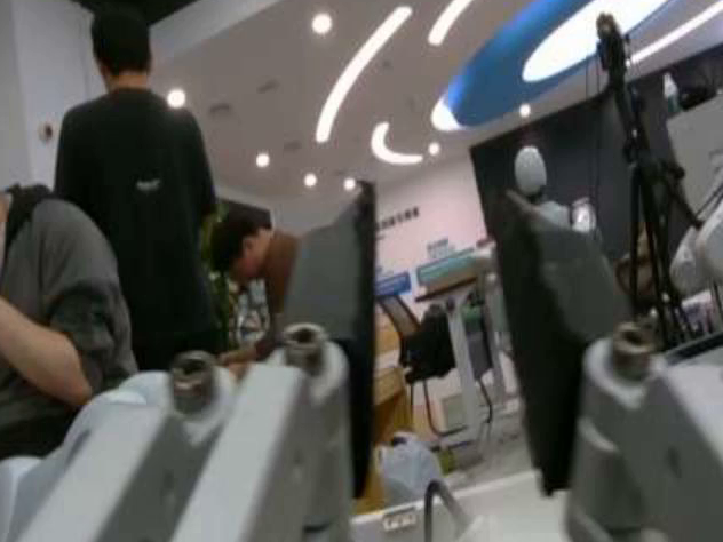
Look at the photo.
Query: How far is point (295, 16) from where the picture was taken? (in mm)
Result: Roughly 4248 millimetres.
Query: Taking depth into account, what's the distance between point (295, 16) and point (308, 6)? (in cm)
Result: Around 12.7 centimetres, point to point.
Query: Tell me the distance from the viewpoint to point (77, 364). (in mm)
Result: Close to 1150 millimetres.
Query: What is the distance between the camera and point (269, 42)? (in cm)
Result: About 443.6 centimetres.
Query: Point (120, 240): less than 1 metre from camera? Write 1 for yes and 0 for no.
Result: 0
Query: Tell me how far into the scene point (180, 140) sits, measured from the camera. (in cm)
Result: It's about 165.1 centimetres away.
